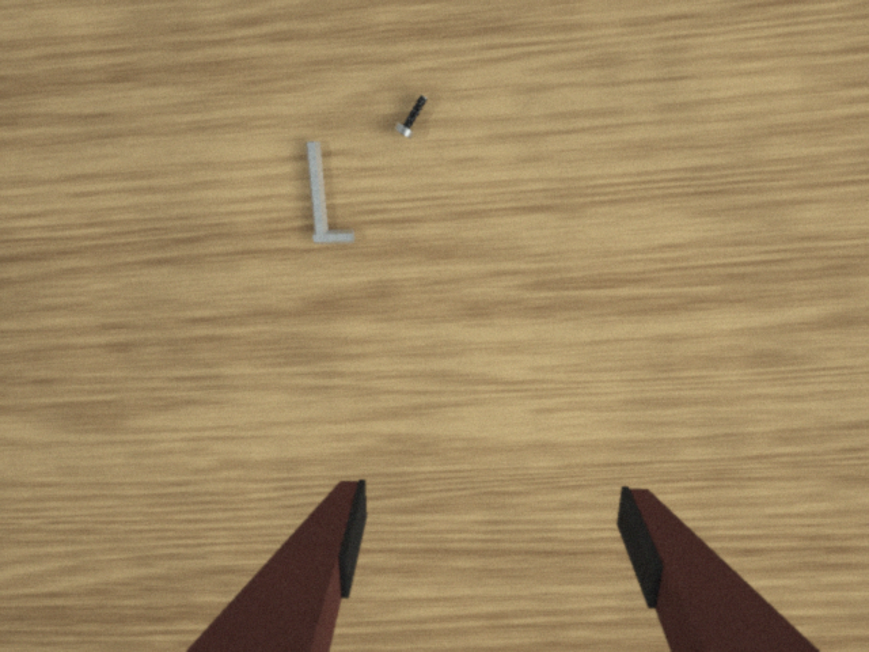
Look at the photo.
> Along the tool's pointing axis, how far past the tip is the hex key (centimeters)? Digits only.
20.9
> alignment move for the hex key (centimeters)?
left: 8.7, up: 4.3
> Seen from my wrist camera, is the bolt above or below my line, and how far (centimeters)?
up: 8.7
